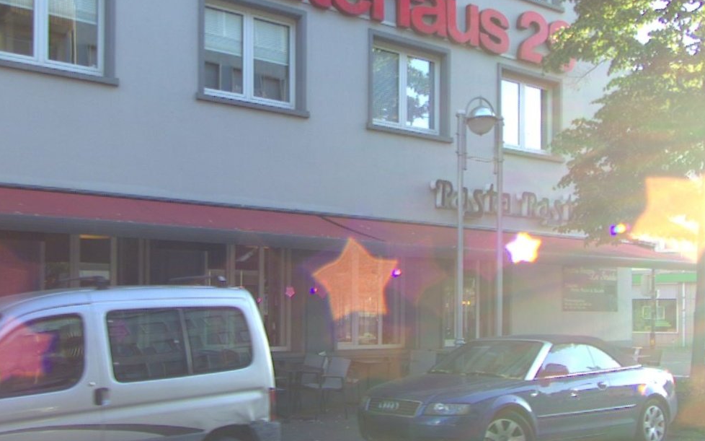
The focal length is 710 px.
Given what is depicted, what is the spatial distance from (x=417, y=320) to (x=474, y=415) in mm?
5992

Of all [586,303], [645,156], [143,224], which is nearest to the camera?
[143,224]

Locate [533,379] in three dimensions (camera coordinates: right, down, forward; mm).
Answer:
(1903, 1650, 7962)

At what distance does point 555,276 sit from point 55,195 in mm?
11182

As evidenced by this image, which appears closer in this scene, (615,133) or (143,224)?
(143,224)

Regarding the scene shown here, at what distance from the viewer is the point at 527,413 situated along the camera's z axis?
25.5 feet

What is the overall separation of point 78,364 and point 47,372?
0.57m

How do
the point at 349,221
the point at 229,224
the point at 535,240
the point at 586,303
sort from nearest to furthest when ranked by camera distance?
the point at 229,224
the point at 349,221
the point at 535,240
the point at 586,303

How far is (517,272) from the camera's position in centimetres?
1536

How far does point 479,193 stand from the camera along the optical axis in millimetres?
14726

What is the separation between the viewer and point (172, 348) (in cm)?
539

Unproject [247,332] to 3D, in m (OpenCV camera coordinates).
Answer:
(-0.88, 0.90, 5.89)

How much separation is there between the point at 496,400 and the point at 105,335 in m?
4.38

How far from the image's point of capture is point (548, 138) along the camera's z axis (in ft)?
44.6

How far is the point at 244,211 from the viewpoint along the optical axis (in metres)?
10.4

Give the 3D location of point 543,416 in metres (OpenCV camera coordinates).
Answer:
(2.02, 2.03, 7.97)

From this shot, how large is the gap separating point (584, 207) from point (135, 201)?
790 cm

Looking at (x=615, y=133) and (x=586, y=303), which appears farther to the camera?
(x=586, y=303)

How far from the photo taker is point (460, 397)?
745 cm

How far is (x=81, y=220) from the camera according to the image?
7484mm

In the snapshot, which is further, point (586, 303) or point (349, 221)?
point (586, 303)

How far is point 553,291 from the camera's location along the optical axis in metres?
16.1

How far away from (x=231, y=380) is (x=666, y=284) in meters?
38.9
